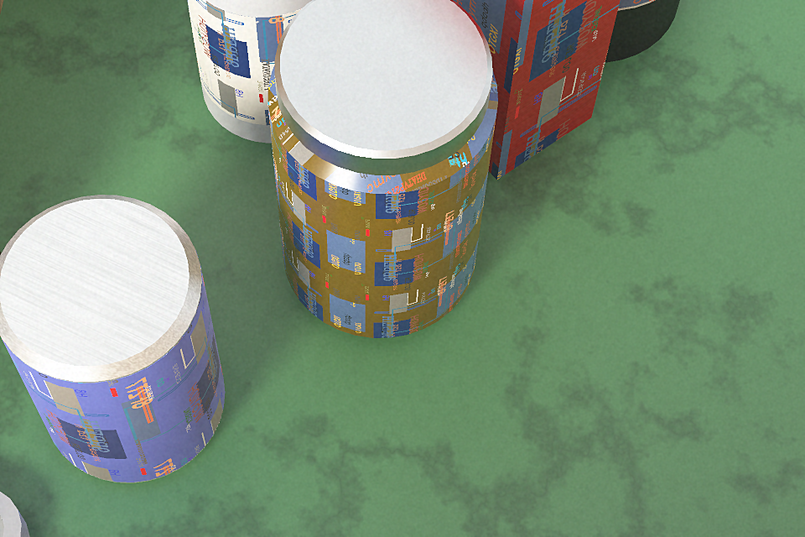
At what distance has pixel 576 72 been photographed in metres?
0.64

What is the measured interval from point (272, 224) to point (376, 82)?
0.505 ft

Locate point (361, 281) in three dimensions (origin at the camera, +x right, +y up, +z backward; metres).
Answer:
(-0.016, -0.005, -0.589)

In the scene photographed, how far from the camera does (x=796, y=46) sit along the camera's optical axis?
0.72m

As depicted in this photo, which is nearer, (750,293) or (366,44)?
(366,44)

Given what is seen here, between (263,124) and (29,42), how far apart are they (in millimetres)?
126

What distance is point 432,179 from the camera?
53.0 centimetres

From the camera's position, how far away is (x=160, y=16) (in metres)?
0.72

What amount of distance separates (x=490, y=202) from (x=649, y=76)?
0.10 metres

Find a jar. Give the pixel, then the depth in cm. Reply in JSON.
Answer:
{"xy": [381, 159], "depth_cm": 51.4}

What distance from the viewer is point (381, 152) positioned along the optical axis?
0.51 meters

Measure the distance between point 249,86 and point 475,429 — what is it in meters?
0.17

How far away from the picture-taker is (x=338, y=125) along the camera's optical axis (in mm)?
517

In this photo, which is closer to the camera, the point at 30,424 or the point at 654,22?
the point at 30,424

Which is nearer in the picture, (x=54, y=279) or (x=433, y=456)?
(x=54, y=279)

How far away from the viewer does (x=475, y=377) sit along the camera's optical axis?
63.3cm

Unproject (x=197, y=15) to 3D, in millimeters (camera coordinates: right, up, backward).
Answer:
(-85, 105, -623)

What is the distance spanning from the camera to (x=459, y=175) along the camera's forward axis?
53.7 centimetres
